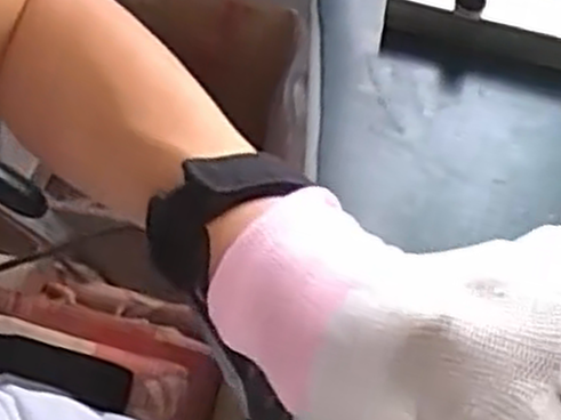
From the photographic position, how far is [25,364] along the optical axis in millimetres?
596

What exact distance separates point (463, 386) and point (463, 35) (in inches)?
15.49

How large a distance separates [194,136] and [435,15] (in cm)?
27.9

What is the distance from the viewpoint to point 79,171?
14.21 inches

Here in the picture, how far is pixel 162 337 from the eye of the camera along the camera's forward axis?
2.218ft

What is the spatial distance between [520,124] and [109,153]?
0.27m

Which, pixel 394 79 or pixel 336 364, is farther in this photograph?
pixel 394 79

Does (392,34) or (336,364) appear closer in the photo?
(336,364)

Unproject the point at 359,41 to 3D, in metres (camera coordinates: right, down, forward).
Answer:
(0.050, -0.106, 0.567)

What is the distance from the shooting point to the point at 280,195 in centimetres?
29.4

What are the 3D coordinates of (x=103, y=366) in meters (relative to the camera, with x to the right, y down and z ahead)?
(-0.116, 0.103, 0.607)

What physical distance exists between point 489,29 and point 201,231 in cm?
31.6

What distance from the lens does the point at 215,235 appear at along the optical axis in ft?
0.95

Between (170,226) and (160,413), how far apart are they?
1.131 feet

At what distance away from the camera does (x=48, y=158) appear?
376 mm

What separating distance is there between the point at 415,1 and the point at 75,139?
27.4 centimetres

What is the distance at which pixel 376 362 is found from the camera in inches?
8.72

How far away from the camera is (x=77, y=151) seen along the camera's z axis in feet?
1.18

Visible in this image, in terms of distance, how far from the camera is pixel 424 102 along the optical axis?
0.53 metres

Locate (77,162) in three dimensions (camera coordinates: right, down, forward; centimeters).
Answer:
(-8.0, -1.9, 36.2)
